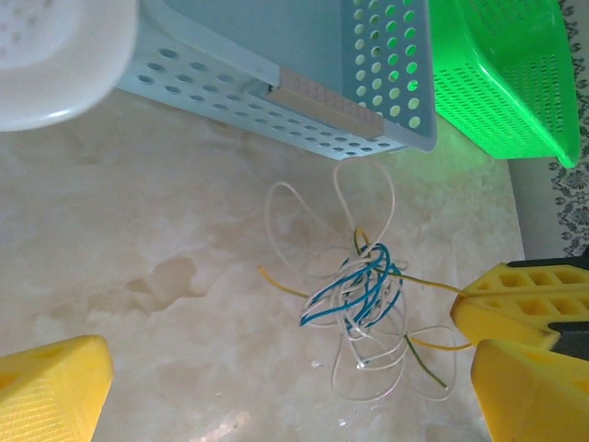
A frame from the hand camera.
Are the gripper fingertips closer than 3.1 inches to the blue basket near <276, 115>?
no
